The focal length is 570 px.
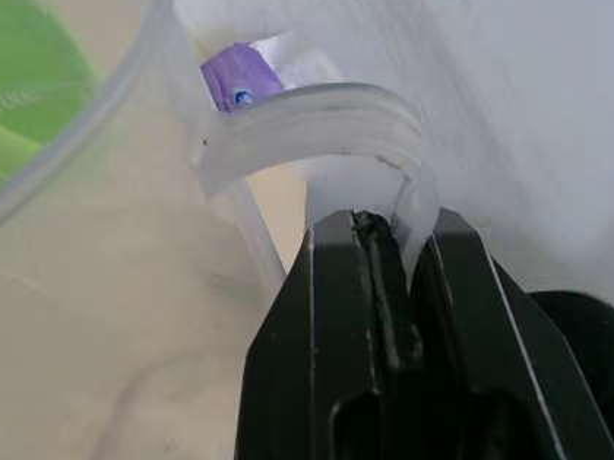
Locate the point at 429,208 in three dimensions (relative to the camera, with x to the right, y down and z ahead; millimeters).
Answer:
(15, -3, 72)

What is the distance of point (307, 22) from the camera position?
73.8 centimetres

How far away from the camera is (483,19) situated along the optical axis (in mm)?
678

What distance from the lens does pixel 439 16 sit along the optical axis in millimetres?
691

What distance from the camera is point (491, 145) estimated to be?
2.579 feet

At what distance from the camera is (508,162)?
79.7 cm

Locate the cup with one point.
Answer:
[21, 265]

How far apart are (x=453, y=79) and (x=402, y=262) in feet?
2.358

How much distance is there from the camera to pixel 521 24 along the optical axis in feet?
2.185

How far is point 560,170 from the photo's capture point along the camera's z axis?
78.4 cm

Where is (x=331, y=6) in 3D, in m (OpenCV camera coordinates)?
(0.031, -0.280, 0.725)

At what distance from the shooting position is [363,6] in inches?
28.23
